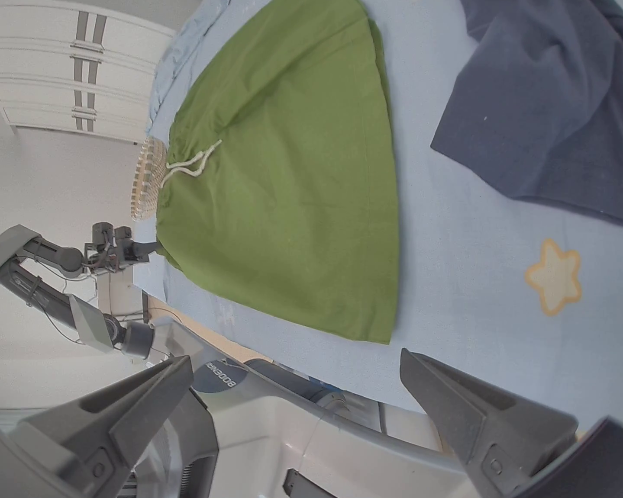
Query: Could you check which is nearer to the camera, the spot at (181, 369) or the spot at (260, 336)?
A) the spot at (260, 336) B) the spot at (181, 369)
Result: B
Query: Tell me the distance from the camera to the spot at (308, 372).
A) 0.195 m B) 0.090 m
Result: A
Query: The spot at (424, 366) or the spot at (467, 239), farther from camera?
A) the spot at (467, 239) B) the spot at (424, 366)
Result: A
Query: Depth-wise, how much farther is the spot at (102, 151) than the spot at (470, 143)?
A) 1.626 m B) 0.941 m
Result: A
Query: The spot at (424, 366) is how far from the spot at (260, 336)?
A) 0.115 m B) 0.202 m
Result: B
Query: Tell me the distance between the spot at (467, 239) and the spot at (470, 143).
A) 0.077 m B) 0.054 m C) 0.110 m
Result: B
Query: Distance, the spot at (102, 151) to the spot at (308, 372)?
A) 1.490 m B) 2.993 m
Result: B
